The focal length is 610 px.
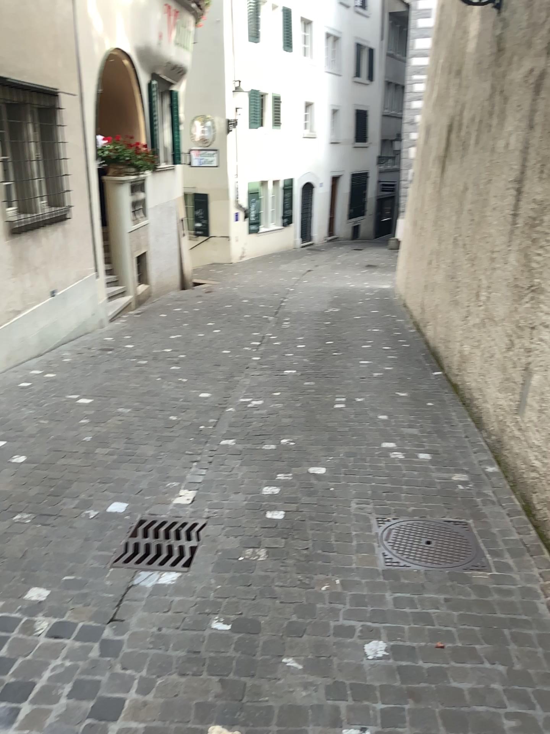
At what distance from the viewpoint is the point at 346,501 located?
11.3ft

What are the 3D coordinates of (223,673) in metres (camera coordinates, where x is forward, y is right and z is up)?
(2.12, -0.18, -1.10)

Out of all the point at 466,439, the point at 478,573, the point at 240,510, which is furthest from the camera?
the point at 466,439

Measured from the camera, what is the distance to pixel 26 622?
2.37m

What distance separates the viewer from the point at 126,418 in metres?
4.76

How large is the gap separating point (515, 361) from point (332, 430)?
1521 mm

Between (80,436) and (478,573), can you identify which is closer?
(478,573)

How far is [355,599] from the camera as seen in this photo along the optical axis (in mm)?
2559

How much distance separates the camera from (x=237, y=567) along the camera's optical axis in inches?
110

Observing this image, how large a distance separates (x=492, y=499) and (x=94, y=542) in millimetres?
2177

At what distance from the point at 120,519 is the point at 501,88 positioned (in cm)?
378

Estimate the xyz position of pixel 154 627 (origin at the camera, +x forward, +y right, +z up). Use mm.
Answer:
(2363, -462, -1043)

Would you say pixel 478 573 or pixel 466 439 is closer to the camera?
pixel 478 573

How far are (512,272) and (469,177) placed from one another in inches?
60.4

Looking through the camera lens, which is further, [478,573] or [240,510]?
[240,510]

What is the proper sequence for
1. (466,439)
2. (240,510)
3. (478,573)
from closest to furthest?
(478,573) → (240,510) → (466,439)

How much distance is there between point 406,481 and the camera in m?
3.71

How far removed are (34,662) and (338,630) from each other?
1.11 metres

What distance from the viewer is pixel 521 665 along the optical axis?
85.1 inches

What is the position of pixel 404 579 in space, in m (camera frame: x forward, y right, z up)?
(2.71, 0.58, -0.98)

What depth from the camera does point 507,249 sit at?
381 centimetres

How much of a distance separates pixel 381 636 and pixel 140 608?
969 millimetres

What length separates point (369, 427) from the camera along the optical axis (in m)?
4.64
